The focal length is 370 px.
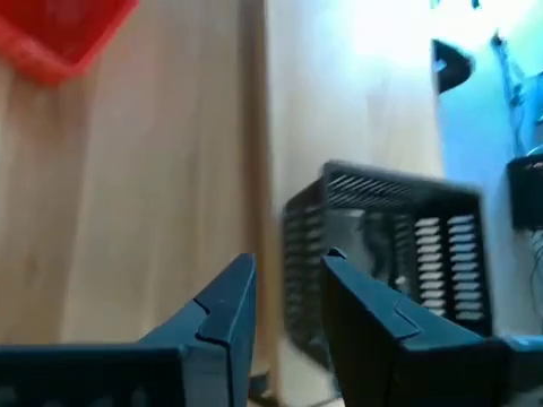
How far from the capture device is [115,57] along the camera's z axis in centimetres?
22.7

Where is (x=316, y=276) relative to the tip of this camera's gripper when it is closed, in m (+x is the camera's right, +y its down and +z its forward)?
(0.018, 0.019, 0.082)

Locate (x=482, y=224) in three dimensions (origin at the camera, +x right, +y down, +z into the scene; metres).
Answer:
(0.151, 0.015, 0.270)

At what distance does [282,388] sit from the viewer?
212mm

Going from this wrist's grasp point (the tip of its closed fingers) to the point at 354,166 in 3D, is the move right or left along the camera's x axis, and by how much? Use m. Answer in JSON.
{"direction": "right", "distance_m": 0.038}

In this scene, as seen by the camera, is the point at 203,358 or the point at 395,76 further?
the point at 395,76

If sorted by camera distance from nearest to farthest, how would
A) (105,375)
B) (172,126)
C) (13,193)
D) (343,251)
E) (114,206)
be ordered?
(105,375) → (13,193) → (114,206) → (172,126) → (343,251)

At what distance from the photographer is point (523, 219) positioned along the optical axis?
234.8cm

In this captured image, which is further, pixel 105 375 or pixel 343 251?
pixel 343 251

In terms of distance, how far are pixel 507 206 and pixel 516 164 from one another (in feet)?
0.950

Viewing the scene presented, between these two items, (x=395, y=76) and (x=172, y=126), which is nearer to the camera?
(x=172, y=126)

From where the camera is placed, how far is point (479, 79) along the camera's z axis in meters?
2.499

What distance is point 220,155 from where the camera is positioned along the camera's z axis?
26.4 centimetres

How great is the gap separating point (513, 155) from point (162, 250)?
2988 mm

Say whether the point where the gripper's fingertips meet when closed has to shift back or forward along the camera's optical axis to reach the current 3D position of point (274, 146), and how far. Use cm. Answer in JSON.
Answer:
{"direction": "forward", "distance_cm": 12.8}

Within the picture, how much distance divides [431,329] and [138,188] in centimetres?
19.9

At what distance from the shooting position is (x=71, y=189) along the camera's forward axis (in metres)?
0.203

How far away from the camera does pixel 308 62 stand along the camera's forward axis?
0.271 meters

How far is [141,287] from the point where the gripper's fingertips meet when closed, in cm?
14.2

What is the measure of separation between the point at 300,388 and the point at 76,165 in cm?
18.6

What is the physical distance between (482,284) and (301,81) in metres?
0.191

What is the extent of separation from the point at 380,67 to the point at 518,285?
260.0 centimetres

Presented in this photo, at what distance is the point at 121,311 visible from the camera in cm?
21.1

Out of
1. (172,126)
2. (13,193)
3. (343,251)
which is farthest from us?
(343,251)

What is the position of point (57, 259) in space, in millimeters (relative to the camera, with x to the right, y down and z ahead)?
(-117, 31, 194)

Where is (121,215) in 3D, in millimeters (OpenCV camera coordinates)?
(-91, 7, 218)

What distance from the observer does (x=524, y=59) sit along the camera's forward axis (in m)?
2.867
